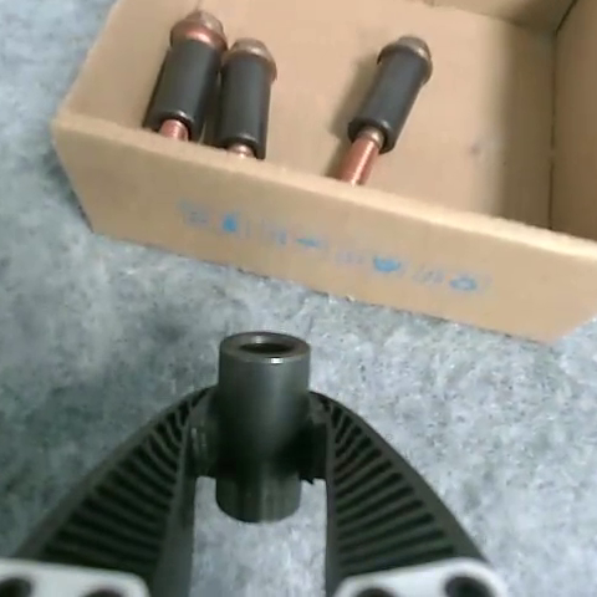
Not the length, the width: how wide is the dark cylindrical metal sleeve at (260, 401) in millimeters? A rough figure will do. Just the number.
17
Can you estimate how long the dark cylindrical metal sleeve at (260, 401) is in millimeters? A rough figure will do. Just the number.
40
